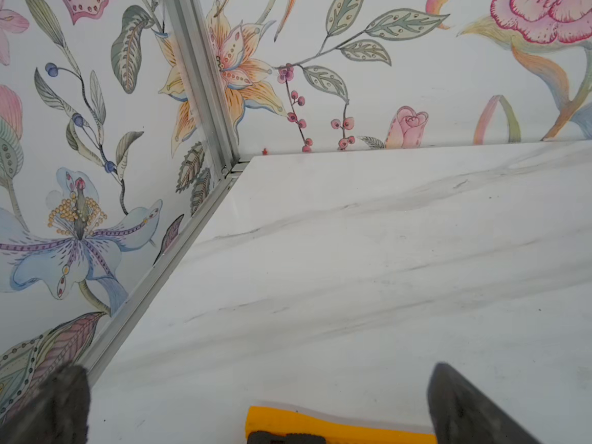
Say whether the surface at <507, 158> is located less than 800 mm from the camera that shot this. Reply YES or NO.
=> YES
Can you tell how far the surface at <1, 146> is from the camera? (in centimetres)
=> Roughly 25.4 cm from the viewpoint.
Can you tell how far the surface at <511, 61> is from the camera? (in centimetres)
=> The camera is 40.9 cm from the surface at <511, 61>.
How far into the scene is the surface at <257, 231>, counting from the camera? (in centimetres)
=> It's about 36.7 cm away.
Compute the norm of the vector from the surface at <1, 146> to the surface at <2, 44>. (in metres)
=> About 0.078 m, straight-line.
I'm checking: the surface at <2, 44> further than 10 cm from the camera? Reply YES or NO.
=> YES
